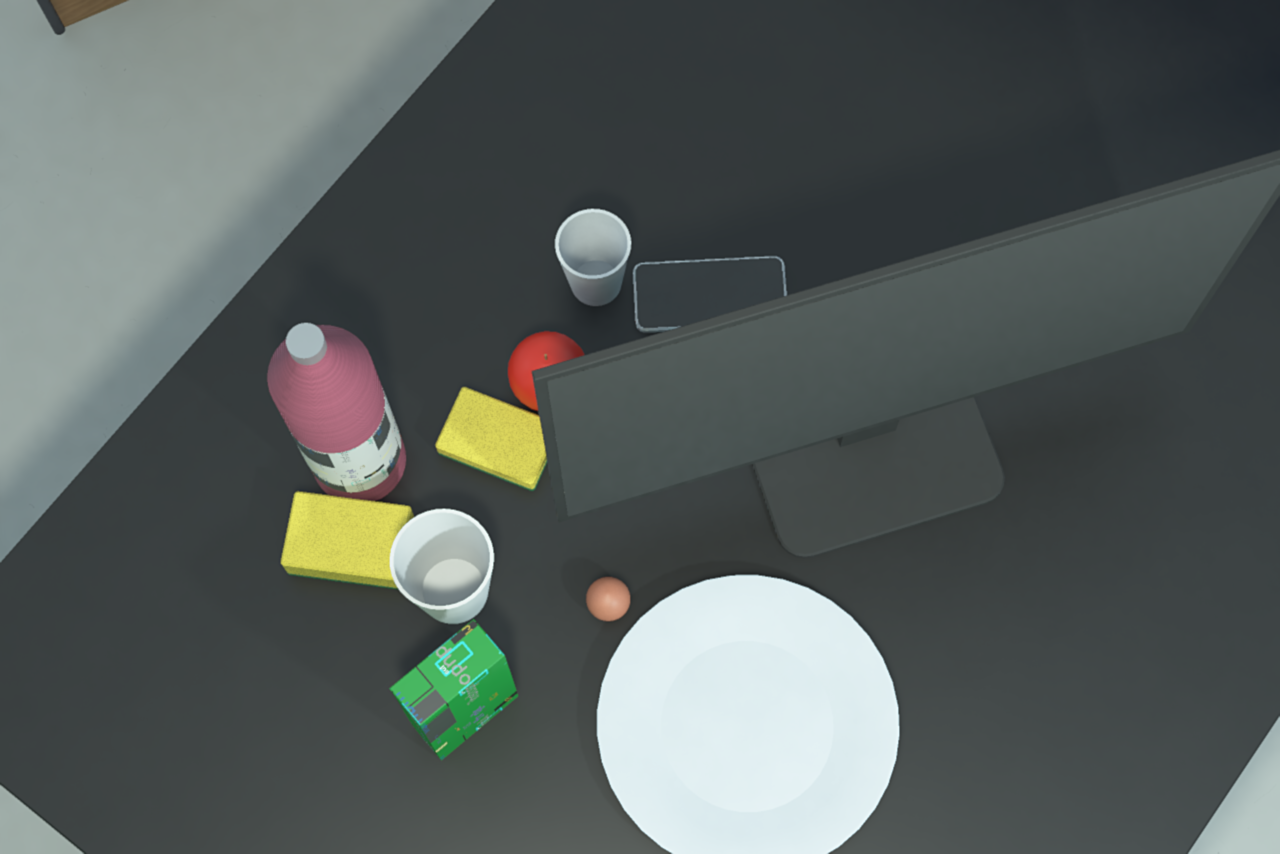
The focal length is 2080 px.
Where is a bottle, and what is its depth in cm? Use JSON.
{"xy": [337, 411], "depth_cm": 170.9}
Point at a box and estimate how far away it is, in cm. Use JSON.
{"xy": [456, 689], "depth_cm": 170.4}
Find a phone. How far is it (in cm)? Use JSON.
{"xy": [702, 289], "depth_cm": 199.1}
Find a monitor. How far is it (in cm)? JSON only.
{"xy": [892, 365], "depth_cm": 172.1}
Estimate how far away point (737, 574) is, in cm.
191.0
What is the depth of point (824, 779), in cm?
184.3
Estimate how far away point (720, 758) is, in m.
1.85
